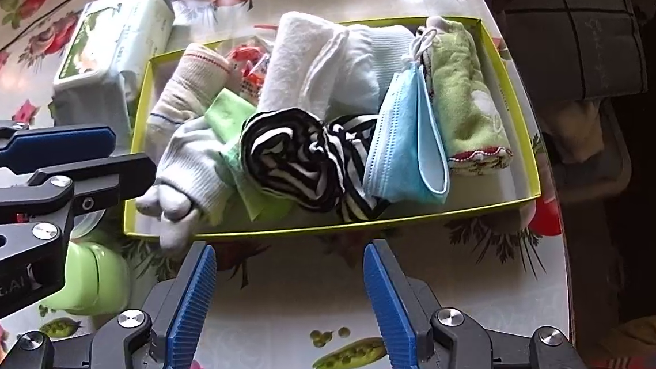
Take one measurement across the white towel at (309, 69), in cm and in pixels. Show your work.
Physical size ~ 4.5 cm
Endpoints: (270, 59), (336, 76)
Size in pixels = sqrt((336 - 270)**2 + (76 - 59)**2) = 68 px
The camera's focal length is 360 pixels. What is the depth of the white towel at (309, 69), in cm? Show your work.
Depth = focal length * physical size / size in pixels = 360 * 4.5 / 68 = 23.8 cm
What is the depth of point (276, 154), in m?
0.208
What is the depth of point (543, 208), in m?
0.210
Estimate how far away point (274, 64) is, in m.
0.228
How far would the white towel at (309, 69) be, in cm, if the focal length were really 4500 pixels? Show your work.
Depth = focal length * physical size / size in pixels = 4500 * 4.5 / 68 = 297.8 cm
